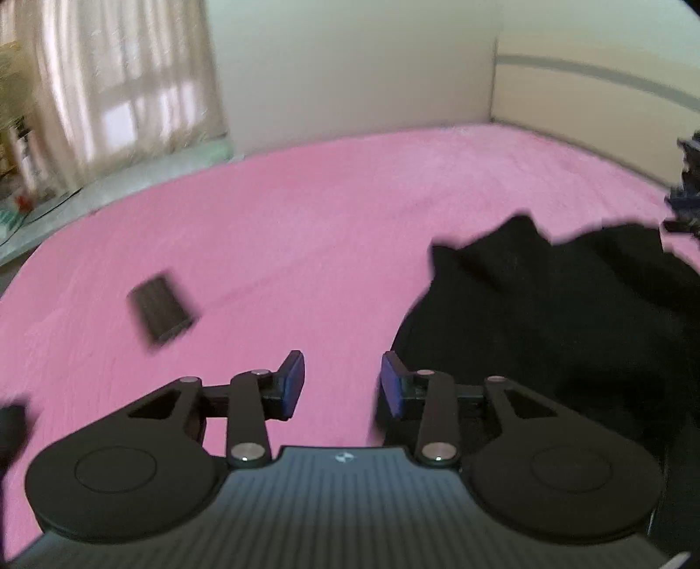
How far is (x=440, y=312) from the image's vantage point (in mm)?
309

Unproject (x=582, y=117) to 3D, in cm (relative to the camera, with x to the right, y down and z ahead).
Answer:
(95.3, -72.6, 94.5)

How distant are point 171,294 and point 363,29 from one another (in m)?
1.12

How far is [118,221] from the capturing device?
689 mm

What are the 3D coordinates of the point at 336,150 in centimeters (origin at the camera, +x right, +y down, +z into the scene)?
(-3.9, -40.7, 86.8)

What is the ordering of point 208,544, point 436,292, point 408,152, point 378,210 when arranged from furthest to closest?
point 408,152 → point 378,210 → point 436,292 → point 208,544

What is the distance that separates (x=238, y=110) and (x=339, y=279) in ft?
3.17

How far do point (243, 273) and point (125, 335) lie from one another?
17.9cm

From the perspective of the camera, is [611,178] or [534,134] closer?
[611,178]

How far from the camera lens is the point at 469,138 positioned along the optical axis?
0.92 m

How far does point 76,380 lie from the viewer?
0.28 meters

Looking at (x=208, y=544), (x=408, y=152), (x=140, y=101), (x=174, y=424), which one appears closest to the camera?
(x=208, y=544)

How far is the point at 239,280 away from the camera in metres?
0.41

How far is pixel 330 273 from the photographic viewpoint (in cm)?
39.7

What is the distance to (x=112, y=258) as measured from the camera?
516 millimetres

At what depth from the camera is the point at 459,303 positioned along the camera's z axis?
0.32 metres

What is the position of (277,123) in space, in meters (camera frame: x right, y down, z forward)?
(-0.260, -0.616, 1.048)

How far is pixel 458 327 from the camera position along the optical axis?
29.2cm

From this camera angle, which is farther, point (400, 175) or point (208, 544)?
point (400, 175)

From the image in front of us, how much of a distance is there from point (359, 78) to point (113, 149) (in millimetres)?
1310

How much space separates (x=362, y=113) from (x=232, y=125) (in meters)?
0.48

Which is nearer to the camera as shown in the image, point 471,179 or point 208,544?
point 208,544

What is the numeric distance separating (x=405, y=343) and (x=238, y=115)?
3.584ft
